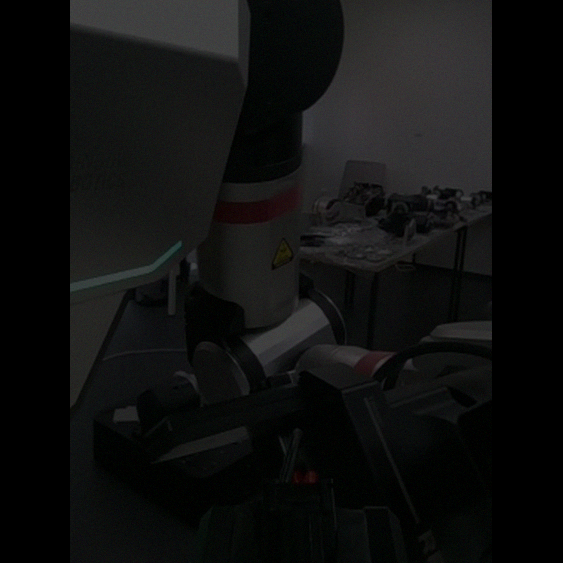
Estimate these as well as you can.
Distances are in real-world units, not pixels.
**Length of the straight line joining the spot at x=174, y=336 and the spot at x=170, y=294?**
about 1.6 ft

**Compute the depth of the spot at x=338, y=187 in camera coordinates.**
about 18.1 ft

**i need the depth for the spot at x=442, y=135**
about 16.4 ft

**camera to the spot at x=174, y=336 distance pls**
about 11.0 ft

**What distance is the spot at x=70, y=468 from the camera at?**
about 7.0 ft

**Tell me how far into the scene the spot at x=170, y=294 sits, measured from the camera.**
about 12.4 ft

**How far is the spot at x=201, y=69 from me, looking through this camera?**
about 0.8 ft

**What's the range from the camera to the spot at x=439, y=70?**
about 16.2 ft

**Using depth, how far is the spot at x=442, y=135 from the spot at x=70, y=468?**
about 13.3 ft

